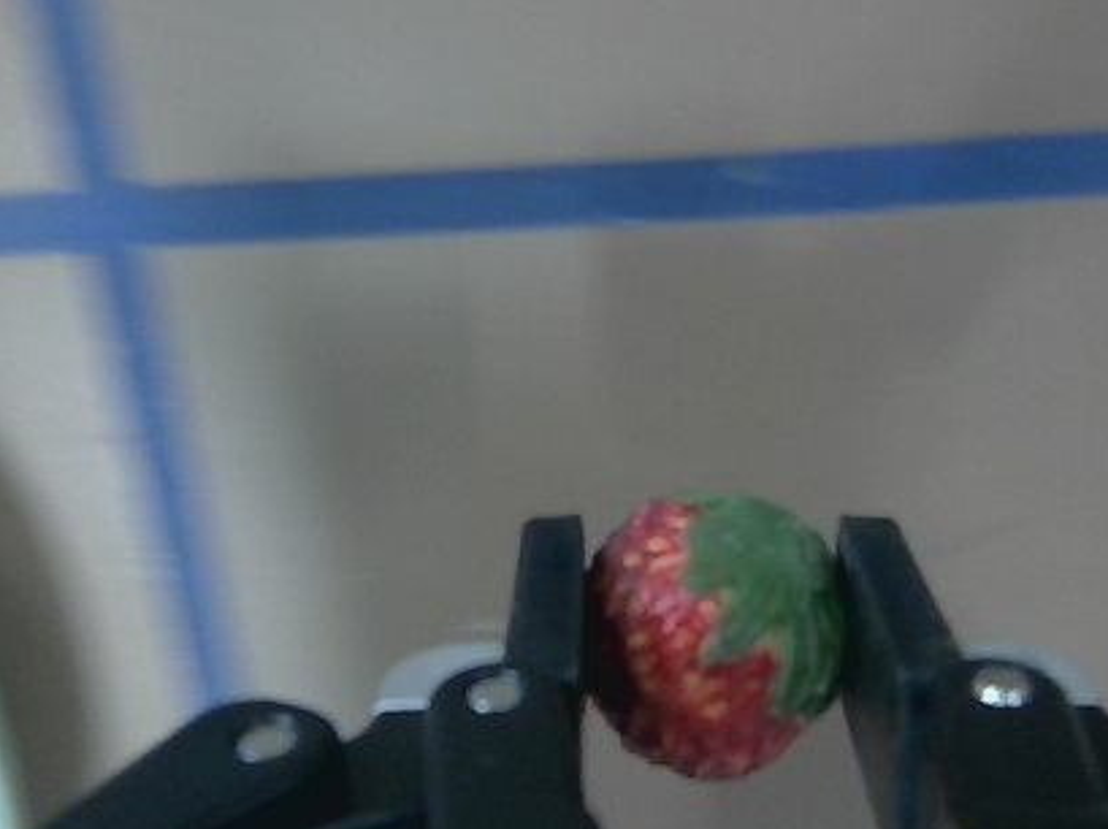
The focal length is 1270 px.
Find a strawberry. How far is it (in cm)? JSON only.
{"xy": [713, 589], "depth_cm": 14.0}
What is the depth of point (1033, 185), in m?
0.189
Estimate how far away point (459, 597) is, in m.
0.213
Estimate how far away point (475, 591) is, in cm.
21.3
